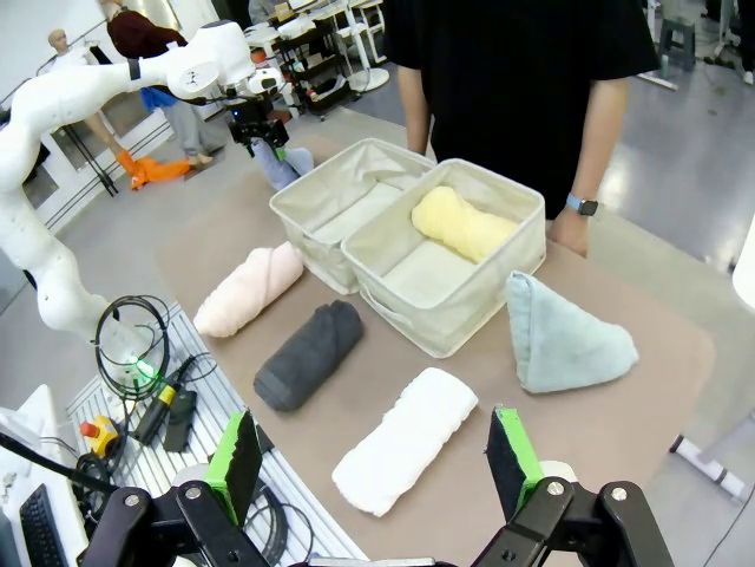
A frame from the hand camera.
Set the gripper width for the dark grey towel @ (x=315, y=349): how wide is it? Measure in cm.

My estimate is 8.6 cm.

